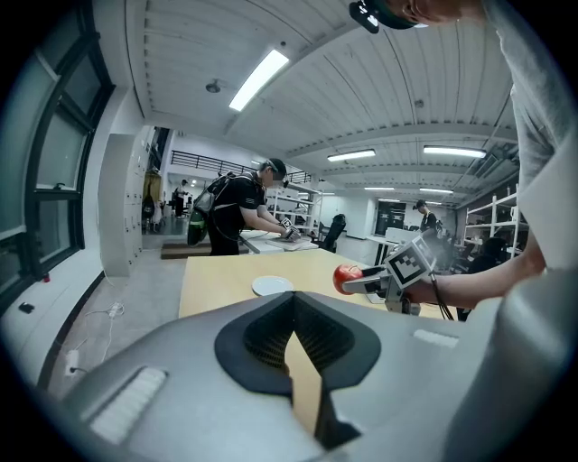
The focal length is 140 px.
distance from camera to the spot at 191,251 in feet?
7.3 feet

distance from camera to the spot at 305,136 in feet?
9.2 feet

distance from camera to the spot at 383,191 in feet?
16.0 feet

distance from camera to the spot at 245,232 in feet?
4.7 feet

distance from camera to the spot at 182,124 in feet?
6.5 feet

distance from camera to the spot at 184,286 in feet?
1.2 feet

